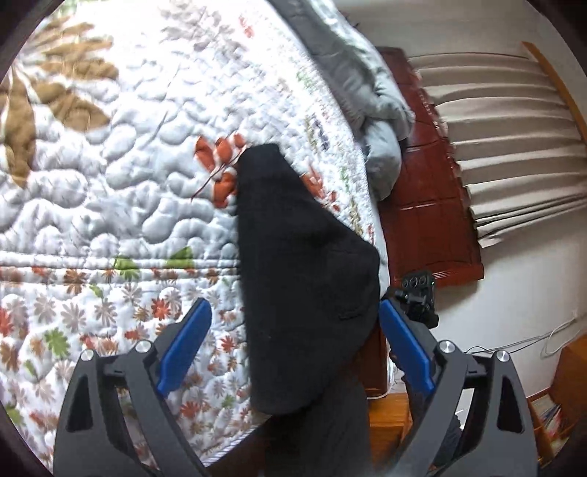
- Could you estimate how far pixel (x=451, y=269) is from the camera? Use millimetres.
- 1025 millimetres
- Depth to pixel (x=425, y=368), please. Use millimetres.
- 65 millimetres
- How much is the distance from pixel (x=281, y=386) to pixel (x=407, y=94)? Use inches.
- 68.4 inches
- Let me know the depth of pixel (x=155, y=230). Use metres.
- 0.115 metres
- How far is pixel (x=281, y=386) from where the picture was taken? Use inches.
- 6.0 inches
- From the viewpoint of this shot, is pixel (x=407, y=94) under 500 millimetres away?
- No
